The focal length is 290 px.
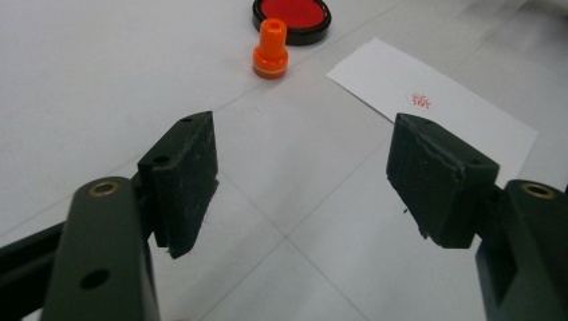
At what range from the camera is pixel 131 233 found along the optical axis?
0.189 ft

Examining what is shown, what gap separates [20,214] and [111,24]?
0.158 meters

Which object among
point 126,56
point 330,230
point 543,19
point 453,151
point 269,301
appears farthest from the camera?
point 543,19

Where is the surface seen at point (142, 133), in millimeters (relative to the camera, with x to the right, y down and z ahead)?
(-85, -17, 175)

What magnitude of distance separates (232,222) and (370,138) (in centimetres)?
10.8

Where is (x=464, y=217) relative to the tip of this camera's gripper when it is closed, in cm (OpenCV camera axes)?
(4.5, 2.0, -2.7)

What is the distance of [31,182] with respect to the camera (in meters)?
0.149

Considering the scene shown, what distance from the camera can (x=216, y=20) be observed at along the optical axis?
0.247 meters

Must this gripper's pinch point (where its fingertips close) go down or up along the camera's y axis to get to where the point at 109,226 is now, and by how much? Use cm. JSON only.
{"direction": "down", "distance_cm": 1.8}

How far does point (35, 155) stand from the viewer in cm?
15.7

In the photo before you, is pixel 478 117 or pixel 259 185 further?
pixel 478 117

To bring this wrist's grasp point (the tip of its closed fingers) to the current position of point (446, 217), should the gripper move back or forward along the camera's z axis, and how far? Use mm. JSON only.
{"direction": "back", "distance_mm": 26}

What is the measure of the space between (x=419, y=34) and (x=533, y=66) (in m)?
0.111

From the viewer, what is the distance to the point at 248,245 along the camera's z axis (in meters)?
0.147

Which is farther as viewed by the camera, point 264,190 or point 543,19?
point 543,19

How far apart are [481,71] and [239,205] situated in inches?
9.74

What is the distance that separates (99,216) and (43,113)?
158mm

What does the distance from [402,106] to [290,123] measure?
9.0 cm

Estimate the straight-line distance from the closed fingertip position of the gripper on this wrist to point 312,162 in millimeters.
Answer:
75

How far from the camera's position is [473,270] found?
0.156m

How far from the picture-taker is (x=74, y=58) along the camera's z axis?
0.658 feet

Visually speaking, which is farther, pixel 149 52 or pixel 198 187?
pixel 149 52

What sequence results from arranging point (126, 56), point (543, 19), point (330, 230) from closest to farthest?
point (330, 230) < point (126, 56) < point (543, 19)

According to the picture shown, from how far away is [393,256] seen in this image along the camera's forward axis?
15.5cm

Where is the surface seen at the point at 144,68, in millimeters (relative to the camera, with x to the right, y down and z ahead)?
(-99, -65, 204)

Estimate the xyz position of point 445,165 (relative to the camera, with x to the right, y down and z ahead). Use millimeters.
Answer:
(45, 1, 81)

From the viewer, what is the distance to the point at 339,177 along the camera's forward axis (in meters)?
0.177
